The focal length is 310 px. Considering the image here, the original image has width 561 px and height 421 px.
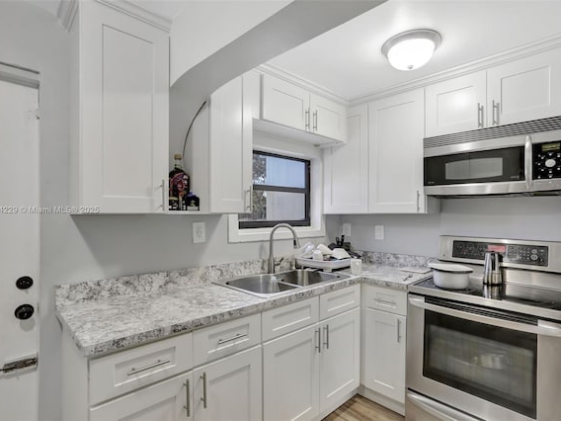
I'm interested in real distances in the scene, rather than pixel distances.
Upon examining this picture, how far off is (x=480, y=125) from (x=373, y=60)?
0.82 m

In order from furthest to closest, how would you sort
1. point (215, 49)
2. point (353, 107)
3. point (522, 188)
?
point (353, 107) → point (522, 188) → point (215, 49)

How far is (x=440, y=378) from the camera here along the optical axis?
73.0 inches

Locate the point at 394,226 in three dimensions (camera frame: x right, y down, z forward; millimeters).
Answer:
(1005, 143, 2733)

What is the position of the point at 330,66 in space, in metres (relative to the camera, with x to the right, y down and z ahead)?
(0.34, -0.97, 2.12)

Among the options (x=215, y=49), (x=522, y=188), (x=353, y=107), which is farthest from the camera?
(x=353, y=107)

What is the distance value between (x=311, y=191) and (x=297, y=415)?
1842 mm

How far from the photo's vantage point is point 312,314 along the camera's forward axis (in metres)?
1.90

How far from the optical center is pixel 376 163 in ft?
8.38

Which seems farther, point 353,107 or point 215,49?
point 353,107

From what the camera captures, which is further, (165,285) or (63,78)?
(165,285)

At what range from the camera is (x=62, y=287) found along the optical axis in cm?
155

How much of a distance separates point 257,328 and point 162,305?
48 cm

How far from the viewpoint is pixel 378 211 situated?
2.53 m

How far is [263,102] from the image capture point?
6.82 ft

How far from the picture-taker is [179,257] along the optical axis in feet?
6.45

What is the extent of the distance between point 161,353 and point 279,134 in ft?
5.92

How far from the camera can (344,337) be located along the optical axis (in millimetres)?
2126

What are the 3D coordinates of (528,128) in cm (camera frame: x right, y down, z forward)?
(147, -48, 182)

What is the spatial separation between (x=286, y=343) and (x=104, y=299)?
982mm

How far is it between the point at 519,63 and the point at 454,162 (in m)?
0.68

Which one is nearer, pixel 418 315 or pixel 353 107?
pixel 418 315

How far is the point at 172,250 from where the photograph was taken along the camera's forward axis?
6.36 feet
